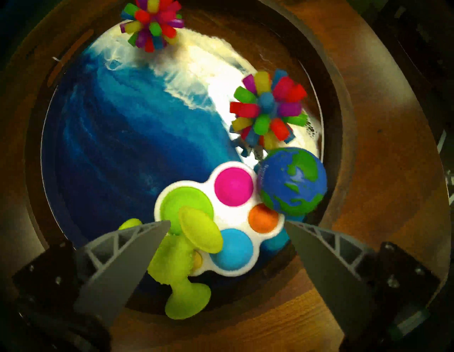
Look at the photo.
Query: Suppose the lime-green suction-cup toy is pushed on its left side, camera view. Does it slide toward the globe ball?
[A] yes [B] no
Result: [A] yes
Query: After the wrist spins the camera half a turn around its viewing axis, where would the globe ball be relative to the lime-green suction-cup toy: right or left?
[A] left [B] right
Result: [A] left
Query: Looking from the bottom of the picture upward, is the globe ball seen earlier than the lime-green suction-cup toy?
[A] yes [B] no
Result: [B] no
